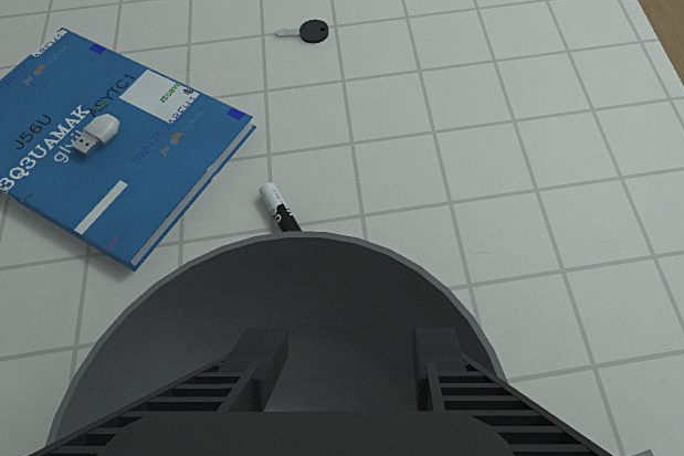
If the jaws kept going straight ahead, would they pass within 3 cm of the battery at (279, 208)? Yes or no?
No
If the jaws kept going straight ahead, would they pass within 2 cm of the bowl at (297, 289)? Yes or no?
No
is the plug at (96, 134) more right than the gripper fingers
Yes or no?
No
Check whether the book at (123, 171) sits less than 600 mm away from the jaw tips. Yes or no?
Yes
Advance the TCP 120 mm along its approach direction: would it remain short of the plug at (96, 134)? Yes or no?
Yes
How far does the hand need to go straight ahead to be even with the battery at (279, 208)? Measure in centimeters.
Close to 22.3 cm.
